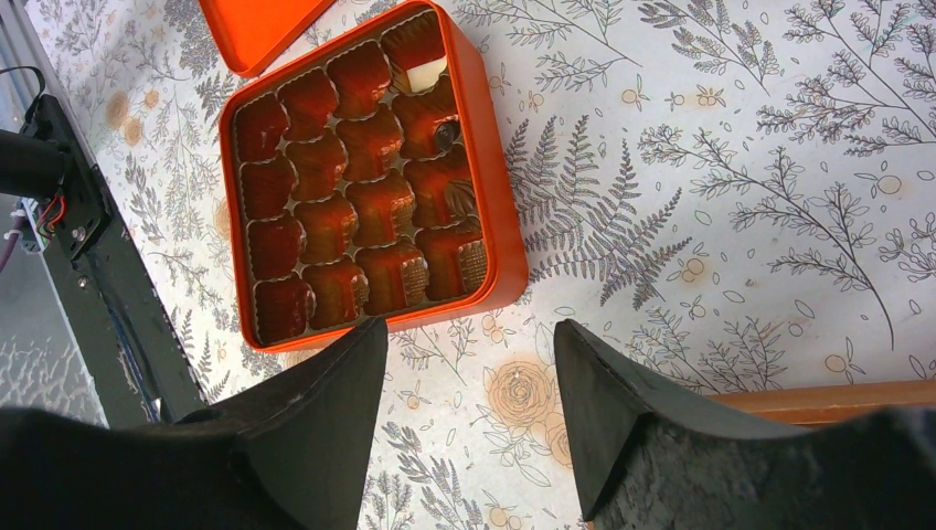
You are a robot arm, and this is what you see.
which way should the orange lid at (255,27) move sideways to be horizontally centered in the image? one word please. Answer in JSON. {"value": "right"}
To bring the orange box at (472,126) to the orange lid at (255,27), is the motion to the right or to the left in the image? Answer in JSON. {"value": "left"}
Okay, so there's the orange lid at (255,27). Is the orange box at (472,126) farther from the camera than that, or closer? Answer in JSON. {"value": "closer"}
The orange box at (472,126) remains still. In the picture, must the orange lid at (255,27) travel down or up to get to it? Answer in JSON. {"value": "down"}
